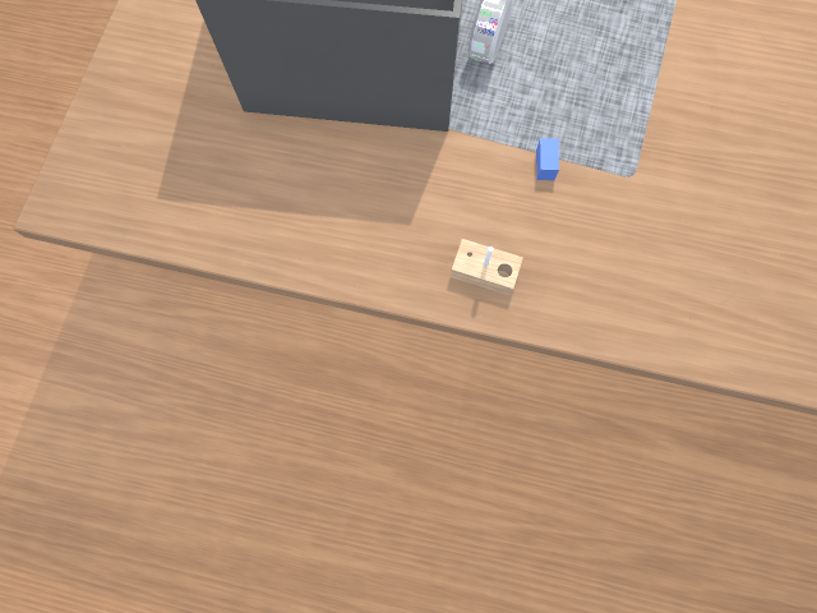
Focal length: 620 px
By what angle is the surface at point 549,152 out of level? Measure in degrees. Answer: about 0 degrees
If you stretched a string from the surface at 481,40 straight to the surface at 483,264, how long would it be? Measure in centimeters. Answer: about 29.5 centimeters
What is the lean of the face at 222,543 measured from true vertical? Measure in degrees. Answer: about 90 degrees
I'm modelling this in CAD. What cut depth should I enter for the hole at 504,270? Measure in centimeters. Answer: about 2.4 centimeters
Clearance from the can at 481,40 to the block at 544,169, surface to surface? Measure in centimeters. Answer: about 12.9 centimeters
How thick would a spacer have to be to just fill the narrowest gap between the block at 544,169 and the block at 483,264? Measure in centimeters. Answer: about 12.0 centimeters
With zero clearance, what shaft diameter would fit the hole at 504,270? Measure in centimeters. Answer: about 1.8 centimeters
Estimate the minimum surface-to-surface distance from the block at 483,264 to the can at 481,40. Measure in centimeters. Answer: about 25.4 centimeters
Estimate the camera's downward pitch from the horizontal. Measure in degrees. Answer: about 73 degrees
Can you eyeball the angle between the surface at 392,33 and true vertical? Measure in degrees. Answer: about 0 degrees
